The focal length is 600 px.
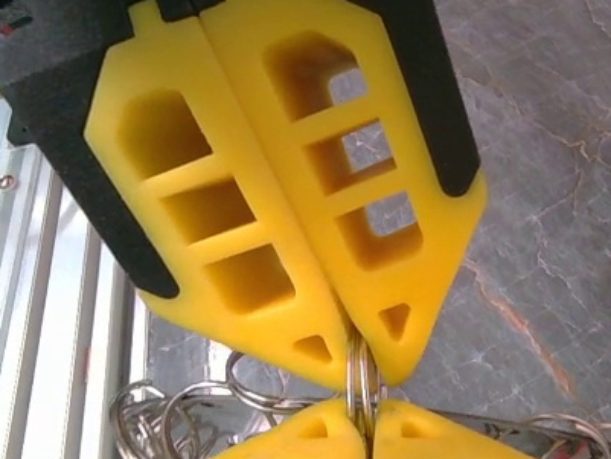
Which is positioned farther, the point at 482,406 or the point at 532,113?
the point at 532,113

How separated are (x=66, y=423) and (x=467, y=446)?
27.3 centimetres

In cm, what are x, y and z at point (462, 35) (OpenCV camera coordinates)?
(10.0, -12.4, 36.8)

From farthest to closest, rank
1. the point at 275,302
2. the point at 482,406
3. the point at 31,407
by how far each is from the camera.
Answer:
1. the point at 31,407
2. the point at 482,406
3. the point at 275,302

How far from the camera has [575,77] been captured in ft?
1.081

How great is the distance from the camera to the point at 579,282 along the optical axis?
0.879ft

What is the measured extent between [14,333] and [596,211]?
0.310m

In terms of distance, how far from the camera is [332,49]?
0.077 meters

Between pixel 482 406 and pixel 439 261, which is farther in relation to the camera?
pixel 482 406

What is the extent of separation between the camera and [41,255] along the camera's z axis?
0.361 meters

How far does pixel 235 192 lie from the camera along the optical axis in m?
0.091

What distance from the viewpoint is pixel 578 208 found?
0.287m

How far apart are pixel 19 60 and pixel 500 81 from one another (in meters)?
0.311

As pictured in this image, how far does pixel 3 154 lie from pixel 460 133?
0.401m

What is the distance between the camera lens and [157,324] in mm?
317

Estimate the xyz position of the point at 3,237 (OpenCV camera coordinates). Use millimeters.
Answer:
(-177, 4, 374)

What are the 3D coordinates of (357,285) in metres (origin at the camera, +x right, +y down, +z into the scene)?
(0.008, 0.008, 0.089)

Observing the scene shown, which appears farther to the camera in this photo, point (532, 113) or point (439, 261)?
point (532, 113)

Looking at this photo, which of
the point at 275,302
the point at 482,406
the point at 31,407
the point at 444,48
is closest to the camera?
the point at 444,48

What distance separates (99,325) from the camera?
0.327 m

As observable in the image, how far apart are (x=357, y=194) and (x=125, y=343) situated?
26.2 centimetres

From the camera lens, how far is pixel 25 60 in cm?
7.8

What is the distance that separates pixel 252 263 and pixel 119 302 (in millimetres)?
255
